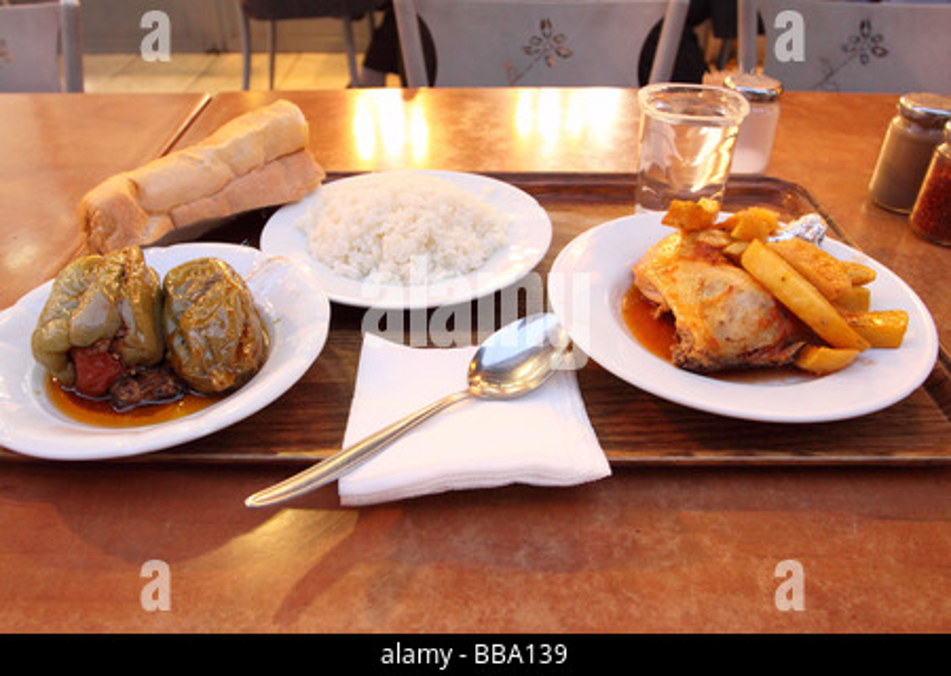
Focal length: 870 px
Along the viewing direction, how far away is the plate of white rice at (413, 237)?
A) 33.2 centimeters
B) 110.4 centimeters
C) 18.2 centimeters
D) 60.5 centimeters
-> D
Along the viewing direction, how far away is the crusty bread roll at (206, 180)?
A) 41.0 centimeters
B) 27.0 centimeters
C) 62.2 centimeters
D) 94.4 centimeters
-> C
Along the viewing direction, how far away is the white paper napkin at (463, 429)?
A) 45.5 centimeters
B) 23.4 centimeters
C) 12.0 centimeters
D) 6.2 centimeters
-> A
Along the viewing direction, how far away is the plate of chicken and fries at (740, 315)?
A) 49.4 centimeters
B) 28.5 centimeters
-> A
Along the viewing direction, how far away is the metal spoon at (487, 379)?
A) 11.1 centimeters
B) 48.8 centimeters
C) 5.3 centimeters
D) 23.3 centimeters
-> B
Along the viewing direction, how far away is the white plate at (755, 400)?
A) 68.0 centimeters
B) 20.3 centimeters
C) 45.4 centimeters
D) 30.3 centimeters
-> C
